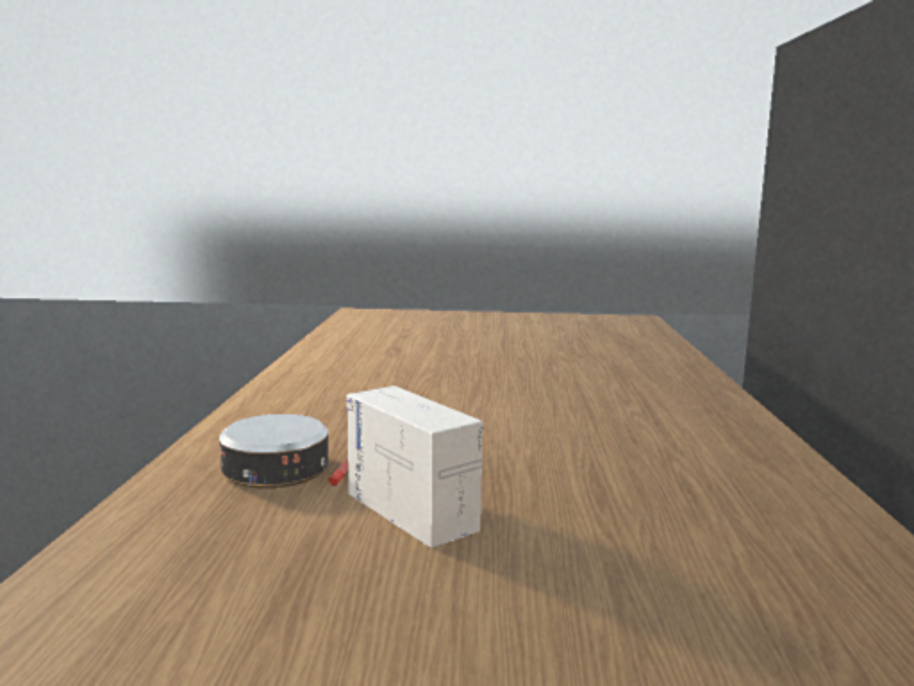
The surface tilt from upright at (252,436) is 89 degrees.
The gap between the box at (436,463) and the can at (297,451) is 4.0cm.
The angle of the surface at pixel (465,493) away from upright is 0 degrees.
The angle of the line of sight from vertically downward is 78 degrees.
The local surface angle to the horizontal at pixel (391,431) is 90 degrees.
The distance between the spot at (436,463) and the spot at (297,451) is 14.7cm.
